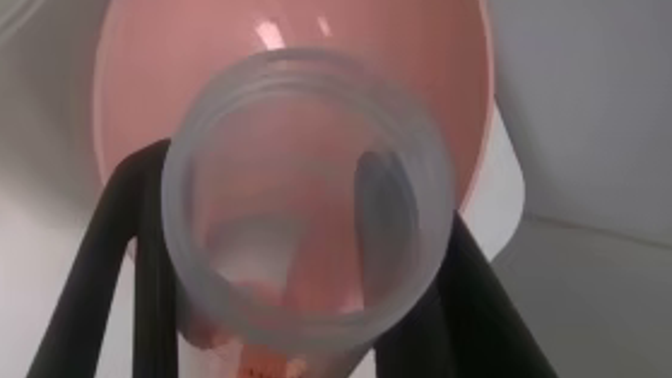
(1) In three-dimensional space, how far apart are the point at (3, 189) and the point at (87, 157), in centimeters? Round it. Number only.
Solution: 3
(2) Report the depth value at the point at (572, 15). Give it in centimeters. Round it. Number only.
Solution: 34
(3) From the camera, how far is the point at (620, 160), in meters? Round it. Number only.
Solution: 0.38
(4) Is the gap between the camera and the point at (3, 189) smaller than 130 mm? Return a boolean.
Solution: False
